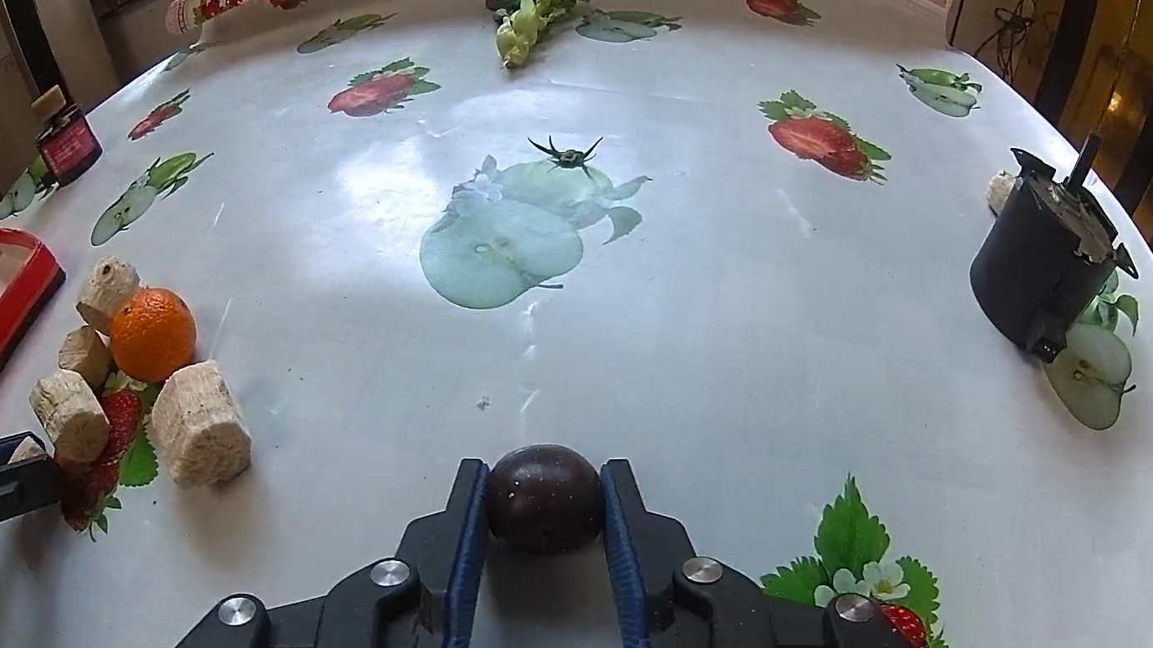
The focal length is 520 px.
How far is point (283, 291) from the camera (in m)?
0.183
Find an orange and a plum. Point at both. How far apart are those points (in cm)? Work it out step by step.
Orange: pixel (153, 334), depth ~ 14.3 cm
Plum: pixel (543, 492), depth ~ 11.0 cm
Offset in the image plane ~ 14.1 cm
Depth offset = 14.3 - 11.0 = 3.3 cm
Total distance = sqrt(offset in the image plane**2 + depth offset**2) = sqrt(14.1**2 + 3.3**2) = 14.5 cm
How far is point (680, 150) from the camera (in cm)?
22.3
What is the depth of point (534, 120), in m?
0.247
